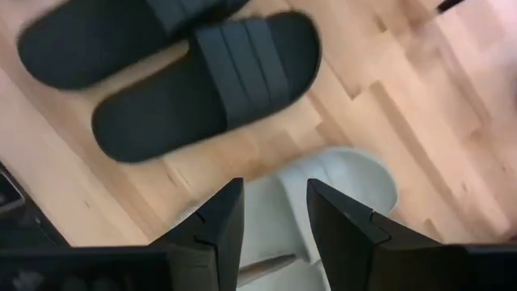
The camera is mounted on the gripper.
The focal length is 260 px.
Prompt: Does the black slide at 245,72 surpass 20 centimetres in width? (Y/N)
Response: N.

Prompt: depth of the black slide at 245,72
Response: 25.3 centimetres.

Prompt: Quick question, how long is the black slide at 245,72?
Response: 25.9 centimetres.

